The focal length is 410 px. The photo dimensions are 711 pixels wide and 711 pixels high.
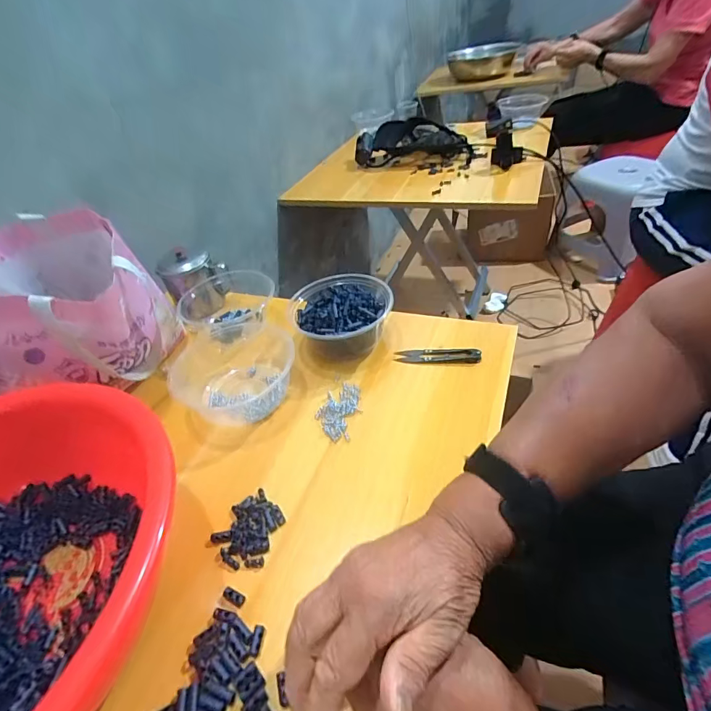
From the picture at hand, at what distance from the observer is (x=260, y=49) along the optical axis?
883 millimetres

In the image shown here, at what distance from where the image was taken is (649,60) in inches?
44.44

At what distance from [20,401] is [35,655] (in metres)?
0.207

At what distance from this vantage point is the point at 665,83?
1.169 metres

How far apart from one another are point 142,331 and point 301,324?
0.191m

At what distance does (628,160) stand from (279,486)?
1363mm

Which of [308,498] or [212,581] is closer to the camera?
[212,581]

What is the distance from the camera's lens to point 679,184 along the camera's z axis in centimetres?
73.0

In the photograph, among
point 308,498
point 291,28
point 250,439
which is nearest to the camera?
point 308,498

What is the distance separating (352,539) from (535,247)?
1.333 metres

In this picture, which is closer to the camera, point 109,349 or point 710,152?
point 109,349

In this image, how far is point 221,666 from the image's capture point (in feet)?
0.952

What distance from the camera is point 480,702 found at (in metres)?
0.226

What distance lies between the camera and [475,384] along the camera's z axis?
46.1 centimetres

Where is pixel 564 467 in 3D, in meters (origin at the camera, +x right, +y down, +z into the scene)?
(0.137, 0.074, 0.268)

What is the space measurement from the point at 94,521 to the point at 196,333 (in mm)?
286

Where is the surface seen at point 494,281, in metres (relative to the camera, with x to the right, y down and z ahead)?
(0.464, -0.247, 1.366)

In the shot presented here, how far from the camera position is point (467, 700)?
8.87 inches

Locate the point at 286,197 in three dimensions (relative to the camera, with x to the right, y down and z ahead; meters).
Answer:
(-0.158, -0.359, 0.920)

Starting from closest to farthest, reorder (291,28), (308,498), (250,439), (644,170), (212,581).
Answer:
(212,581) → (308,498) → (250,439) → (291,28) → (644,170)

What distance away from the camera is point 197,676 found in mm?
288

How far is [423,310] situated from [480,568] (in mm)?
1162

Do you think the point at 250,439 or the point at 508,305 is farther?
the point at 508,305
